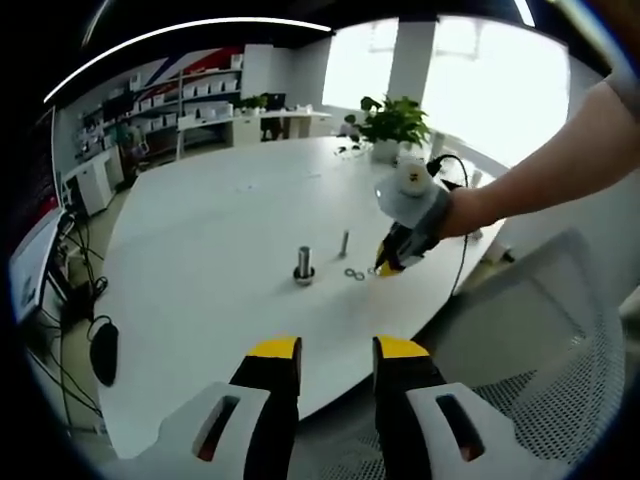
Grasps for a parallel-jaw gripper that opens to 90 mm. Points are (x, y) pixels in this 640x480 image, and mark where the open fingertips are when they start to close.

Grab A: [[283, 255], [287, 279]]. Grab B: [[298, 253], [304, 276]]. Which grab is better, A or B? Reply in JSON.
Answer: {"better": "B", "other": "misses"}

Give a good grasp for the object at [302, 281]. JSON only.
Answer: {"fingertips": [[287, 267], [321, 262]]}

